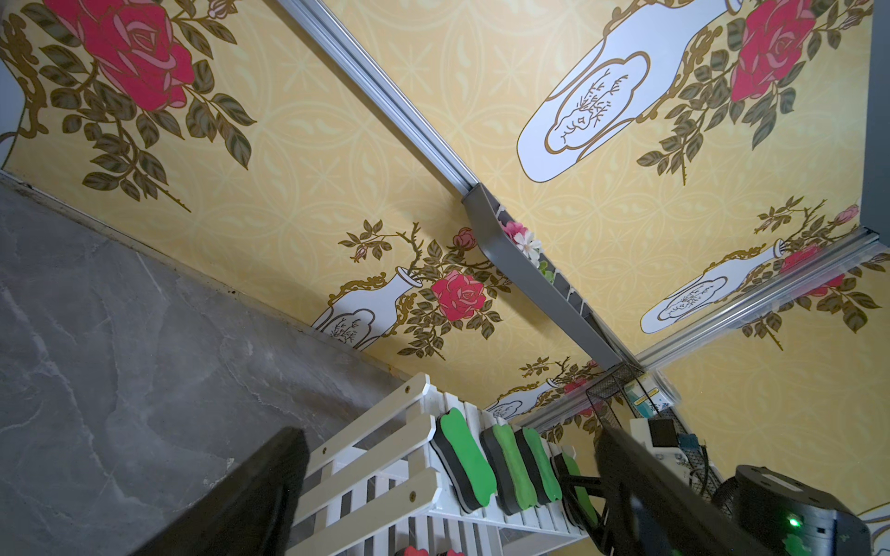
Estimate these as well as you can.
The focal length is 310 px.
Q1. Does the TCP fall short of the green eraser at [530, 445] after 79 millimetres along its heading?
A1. Yes

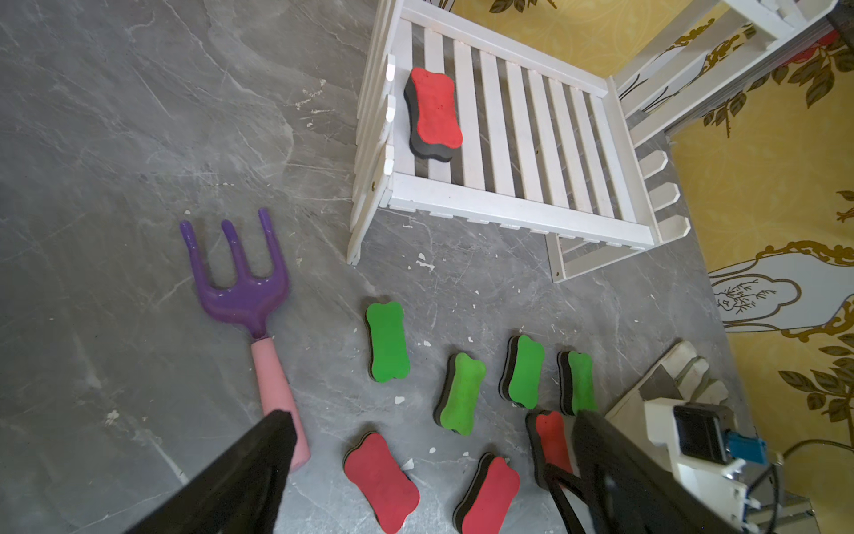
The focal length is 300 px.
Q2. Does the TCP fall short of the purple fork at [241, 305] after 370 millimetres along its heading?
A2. No

